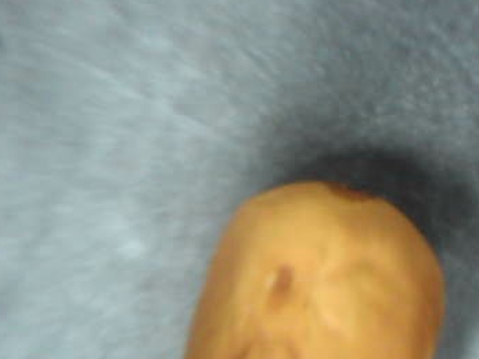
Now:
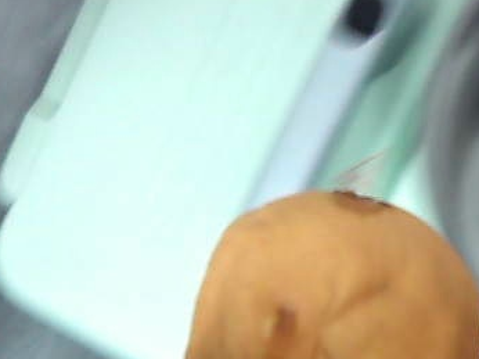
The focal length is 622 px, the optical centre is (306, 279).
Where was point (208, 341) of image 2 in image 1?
moved
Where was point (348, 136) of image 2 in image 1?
out of view
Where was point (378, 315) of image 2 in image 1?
moved
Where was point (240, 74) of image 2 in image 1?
out of view
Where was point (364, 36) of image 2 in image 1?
out of view
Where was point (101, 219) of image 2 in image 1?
out of view
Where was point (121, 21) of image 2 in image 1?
out of view
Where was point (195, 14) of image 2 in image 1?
out of view
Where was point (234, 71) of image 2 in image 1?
out of view
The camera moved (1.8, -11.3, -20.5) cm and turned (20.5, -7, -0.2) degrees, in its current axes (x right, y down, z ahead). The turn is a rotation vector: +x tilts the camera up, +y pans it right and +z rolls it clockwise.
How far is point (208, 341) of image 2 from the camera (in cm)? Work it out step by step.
In image 1: it moved, so can't triangulate
Estimated depth ≈ 8.4 cm
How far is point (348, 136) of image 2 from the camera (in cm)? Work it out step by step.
In image 1: out of view, so can't triangulate
Estimated depth ≈ 25.7 cm
